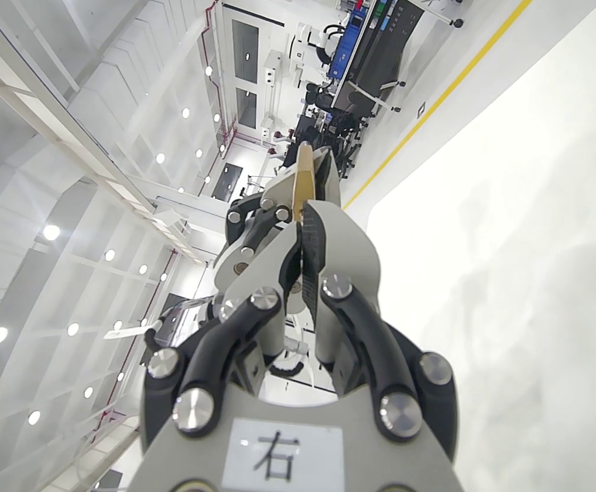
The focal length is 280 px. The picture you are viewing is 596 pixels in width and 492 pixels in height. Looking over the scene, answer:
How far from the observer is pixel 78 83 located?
3.542 m

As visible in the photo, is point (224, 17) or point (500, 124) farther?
point (224, 17)

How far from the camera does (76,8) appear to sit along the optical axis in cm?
308.6

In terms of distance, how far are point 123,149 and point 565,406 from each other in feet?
18.062

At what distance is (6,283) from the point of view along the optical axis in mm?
3135

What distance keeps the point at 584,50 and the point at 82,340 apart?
21.439ft

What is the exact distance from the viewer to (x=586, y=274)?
0.203 meters

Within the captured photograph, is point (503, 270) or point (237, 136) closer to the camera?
point (503, 270)

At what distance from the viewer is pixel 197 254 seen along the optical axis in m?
7.000

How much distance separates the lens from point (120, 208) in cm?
504.6

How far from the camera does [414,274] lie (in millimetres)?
439

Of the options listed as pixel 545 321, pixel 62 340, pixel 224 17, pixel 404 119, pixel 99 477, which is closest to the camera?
pixel 545 321

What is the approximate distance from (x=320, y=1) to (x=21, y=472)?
10.929 metres

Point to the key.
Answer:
(303, 183)

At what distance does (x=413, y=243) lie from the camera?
1.522 feet

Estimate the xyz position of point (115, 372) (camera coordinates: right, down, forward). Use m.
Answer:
(-4.092, 2.849, 6.197)

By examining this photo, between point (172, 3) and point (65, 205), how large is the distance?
12.266ft

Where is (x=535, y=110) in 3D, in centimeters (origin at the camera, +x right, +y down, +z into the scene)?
(25.5, -14.3, 28.2)
